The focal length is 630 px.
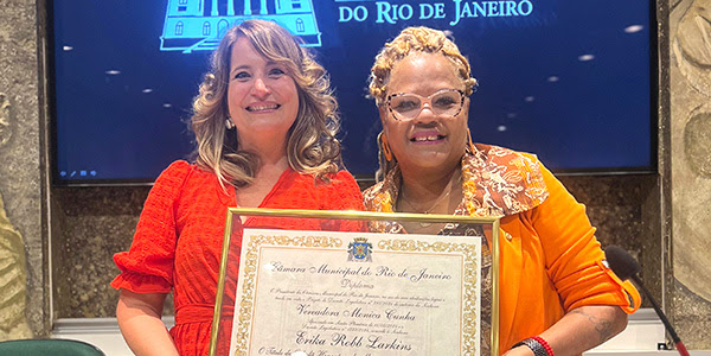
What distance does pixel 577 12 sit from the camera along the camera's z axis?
10.0 ft

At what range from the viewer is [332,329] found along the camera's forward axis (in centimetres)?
113

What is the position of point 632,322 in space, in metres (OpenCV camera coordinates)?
(1.36, 0.71, 3.07)

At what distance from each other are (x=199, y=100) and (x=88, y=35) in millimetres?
1941

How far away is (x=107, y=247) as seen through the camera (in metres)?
3.28

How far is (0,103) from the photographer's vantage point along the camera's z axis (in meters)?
3.02

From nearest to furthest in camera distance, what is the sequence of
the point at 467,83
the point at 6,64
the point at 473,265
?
1. the point at 473,265
2. the point at 467,83
3. the point at 6,64

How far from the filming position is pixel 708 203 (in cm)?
302

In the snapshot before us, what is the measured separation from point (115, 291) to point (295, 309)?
246 cm

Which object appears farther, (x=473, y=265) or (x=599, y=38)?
(x=599, y=38)

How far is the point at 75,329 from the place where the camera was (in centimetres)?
317

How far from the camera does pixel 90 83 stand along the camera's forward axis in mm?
3123

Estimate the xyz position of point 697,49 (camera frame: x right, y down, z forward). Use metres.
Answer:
(1.64, -0.62, 3.00)

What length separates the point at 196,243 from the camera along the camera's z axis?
1.35 meters

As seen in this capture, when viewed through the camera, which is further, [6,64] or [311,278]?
[6,64]

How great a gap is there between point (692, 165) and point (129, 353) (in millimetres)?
2940

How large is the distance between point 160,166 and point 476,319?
2.35 m

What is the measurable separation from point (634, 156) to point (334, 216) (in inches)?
93.3

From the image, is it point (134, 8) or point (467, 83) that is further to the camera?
point (134, 8)

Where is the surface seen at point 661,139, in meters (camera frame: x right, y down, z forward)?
(1.50, -0.19, 3.06)

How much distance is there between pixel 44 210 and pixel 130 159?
0.48 meters

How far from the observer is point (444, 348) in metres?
1.11

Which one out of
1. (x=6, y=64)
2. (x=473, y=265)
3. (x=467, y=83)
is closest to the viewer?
(x=473, y=265)
